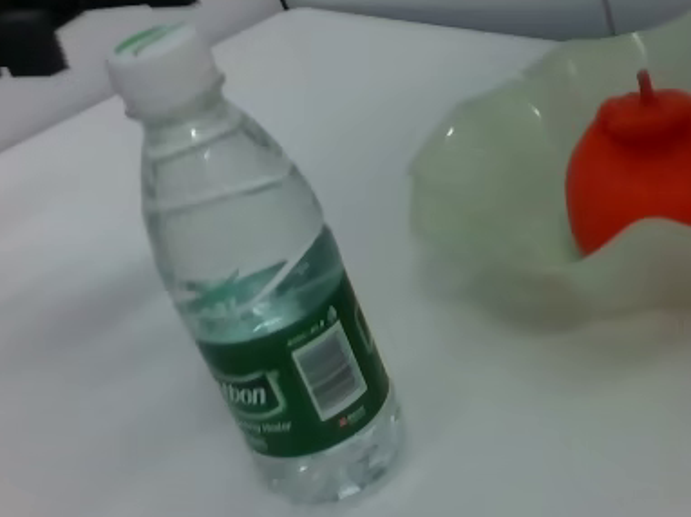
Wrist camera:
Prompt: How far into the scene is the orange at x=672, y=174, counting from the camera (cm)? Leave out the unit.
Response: 42.4

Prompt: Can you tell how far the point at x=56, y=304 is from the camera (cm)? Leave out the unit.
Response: 63.3

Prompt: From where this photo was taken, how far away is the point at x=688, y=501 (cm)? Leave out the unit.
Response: 34.4

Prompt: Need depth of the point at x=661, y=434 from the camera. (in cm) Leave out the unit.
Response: 37.3

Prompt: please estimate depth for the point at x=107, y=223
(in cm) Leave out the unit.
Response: 71.1

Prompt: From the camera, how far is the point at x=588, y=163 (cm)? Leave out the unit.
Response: 45.0

